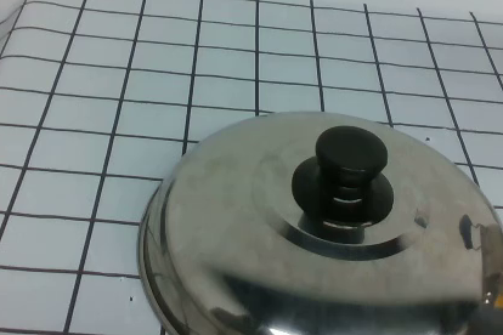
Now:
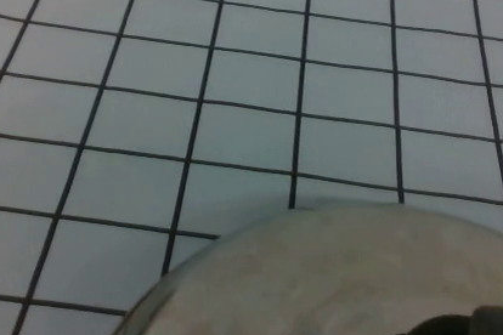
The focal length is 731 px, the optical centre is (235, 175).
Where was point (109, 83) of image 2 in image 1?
[133, 66]
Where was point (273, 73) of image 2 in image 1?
[238, 59]
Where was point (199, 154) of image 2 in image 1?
[196, 102]
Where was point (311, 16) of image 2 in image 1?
[260, 27]
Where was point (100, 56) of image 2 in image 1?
[124, 52]
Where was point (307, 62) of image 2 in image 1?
[260, 53]
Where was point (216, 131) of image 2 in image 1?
[206, 91]
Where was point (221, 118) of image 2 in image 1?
[208, 83]
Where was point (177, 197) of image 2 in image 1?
[186, 125]
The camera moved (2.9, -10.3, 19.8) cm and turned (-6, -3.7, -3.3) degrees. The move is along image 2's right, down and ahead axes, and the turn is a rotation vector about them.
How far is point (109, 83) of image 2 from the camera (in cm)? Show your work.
In image 1: (133, 66)
Lens distortion: small
With the camera's turn undone = (133, 66) rotated by (6, 3.7, 3.3) degrees = (188, -17)
Disparity in y = -17 - 83 = -100 px
Pixels from centre = -17 - 175 = -192 px
Depth = (focal length * move down - pixels from centre * move ahead) / disparity = (731 * (-10.3) - (-192) * 19.8) / (-100) = (-7529.3 - (-3801.6)) / (-100) = -3727.7 / (-100) = 37.3 cm
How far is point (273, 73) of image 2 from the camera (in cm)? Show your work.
In image 1: (238, 59)
Lens distortion: small
With the camera's turn undone = (238, 59) rotated by (6, 3.7, 3.3) degrees = (295, -20)
Disparity in y = -20 - 73 = -93 px
Pixels from centre = -20 - 175 = -195 px
Depth = (focal length * move down - pixels from centre * move ahead) / disparity = (731 * (-10.3) - (-195) * 19.8) / (-93) = (-7529.3 - (-3861)) / (-93) = -3668.3 / (-93) = 39.4 cm
